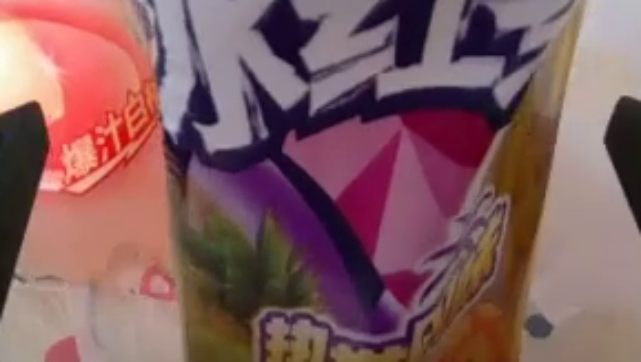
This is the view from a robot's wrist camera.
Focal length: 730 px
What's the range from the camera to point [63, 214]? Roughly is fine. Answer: 170 mm.
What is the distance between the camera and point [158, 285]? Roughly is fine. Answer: 192 mm.
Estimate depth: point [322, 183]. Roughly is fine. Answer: 70 mm.
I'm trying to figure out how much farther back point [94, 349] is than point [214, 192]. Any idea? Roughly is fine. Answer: 101 mm.
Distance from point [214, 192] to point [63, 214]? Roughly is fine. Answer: 108 mm.
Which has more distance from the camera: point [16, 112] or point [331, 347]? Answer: Point [16, 112].
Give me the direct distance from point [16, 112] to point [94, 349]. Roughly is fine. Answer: 84 mm.
